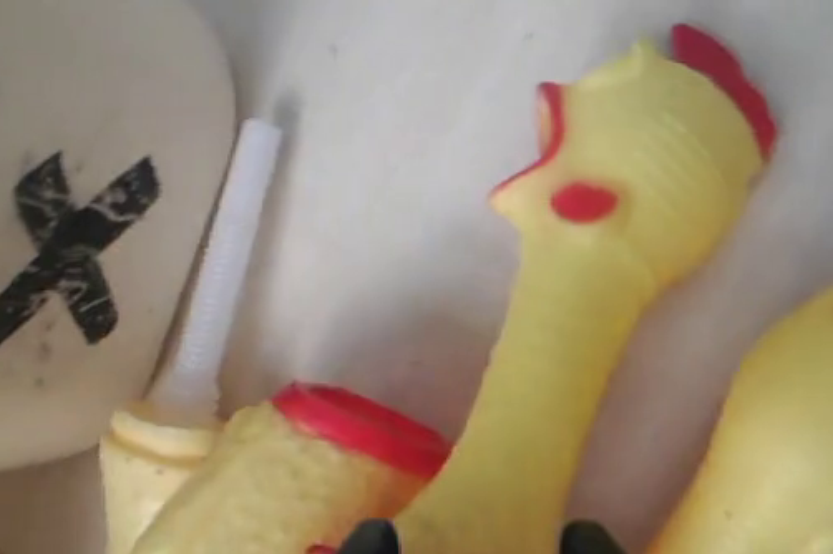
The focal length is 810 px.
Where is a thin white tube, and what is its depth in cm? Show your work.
Pixel: (185, 390)
Endpoints: (179, 415), (277, 128)
Size in pixels = √((277 − 179)² + (415 − 128)²) = 303 px
Real size ≈ 9.4 cm
Distance = focal length × real size / size in pixels = 810 × 9.4 / 303 = 25.1 cm
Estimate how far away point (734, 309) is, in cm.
20.9
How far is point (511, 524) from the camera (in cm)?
15.5
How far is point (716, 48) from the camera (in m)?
0.207
